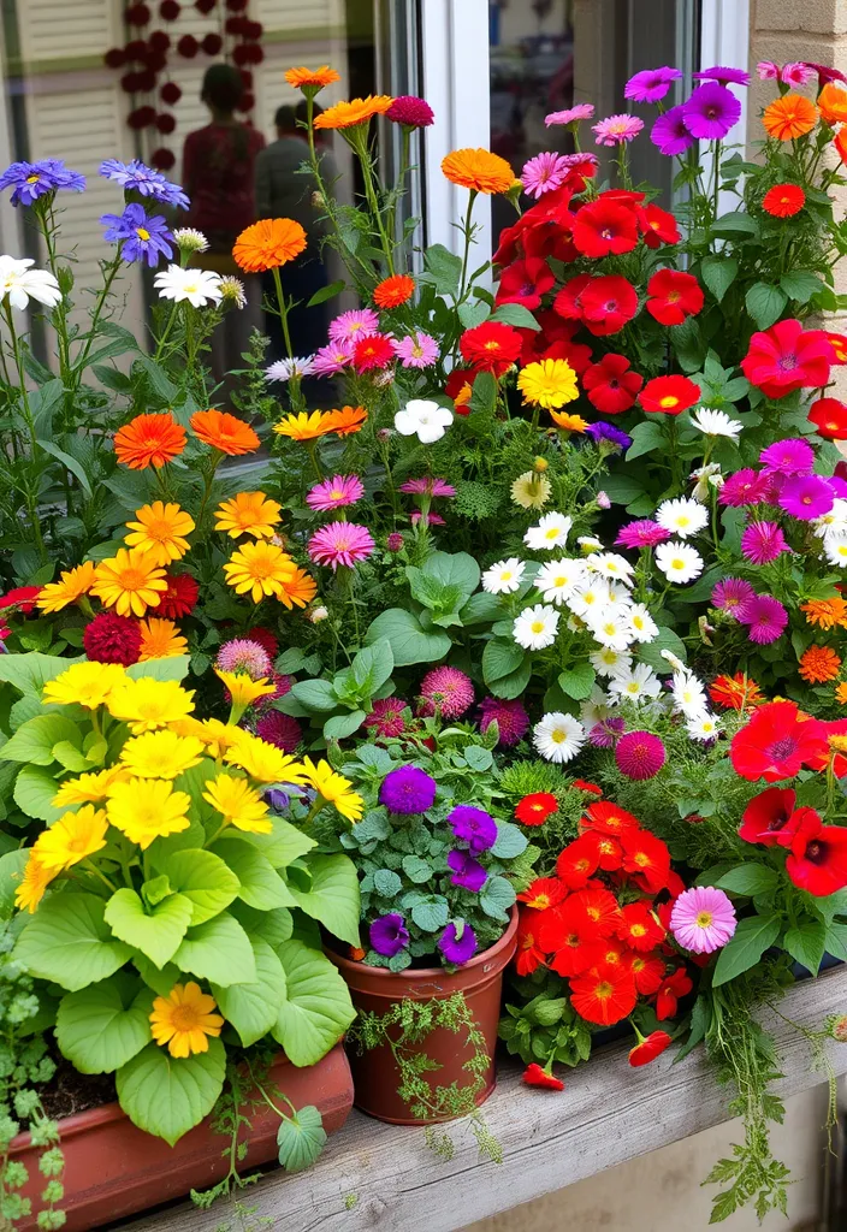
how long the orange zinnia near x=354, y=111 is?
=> Probably 0.08 m.
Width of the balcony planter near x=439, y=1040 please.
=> 0.17 m wide.
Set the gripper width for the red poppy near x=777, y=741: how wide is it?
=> Probably around 0.08 m.
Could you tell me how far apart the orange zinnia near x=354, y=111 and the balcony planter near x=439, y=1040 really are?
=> roughly 0.86 m
